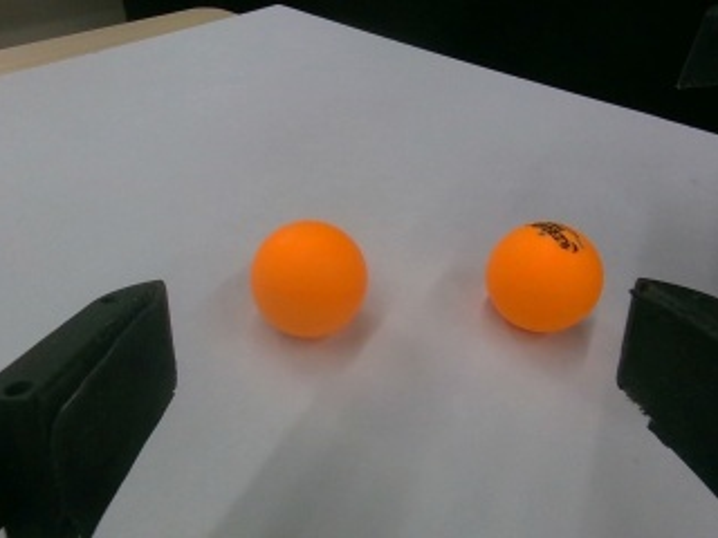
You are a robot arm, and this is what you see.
If the camera rolled a half turn around its lens axis, which side of the image would the printed ball at pixel (544, 276) be on, left or right? left
To widen the gap between the printed ball at pixel (544, 276) and the plain ball at pixel (308, 276) by moving only the printed ball at pixel (544, 276), should it be shoved left or right in the image? right
